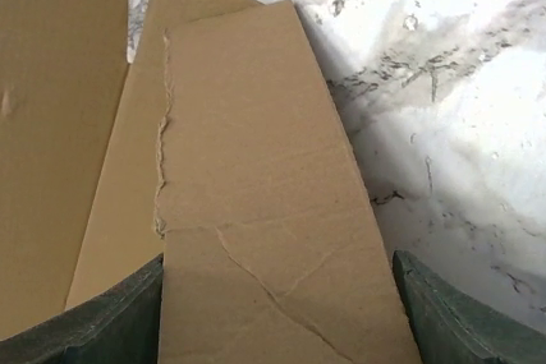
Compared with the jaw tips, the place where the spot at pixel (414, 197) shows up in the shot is higher.
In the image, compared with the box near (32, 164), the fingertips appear lower.
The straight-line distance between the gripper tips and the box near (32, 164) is 0.115 meters.
